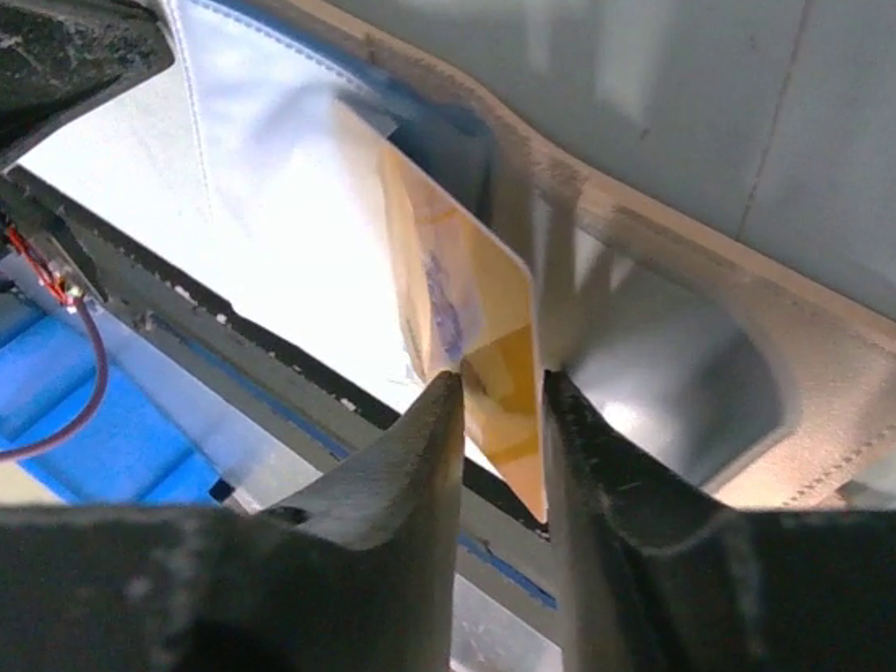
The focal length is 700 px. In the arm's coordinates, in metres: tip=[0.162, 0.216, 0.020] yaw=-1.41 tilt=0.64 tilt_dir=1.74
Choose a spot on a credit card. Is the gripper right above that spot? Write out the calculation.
Credit card: pixel (460, 277)
Going straight down, the gripper lands at: (502, 384)
Offset right in the image ≈ -0.011 m
Offset up in the image ≈ 0.027 m
Image right, in the arm's axes = (cos(yaw), sin(yaw)) = (cos(-1.41), sin(-1.41)) = (0.160, -0.987)
Image up, in the arm's axes = (-sin(yaw), cos(yaw)) = (0.987, 0.160)
Move = offset right × image right + offset up × image up = -0.011 × (0.160, -0.987) + 0.027 × (0.987, 0.160) = (0.025, 0.015) m
New position = tip + move = (0.162, 0.216) + (0.025, 0.015) = (0.187, 0.231) m
Distance to move = √(0.025² + 0.015²) = 0.029 m
Lined up (within 0.02 m)? 0.029 ≥ 0.02, so no
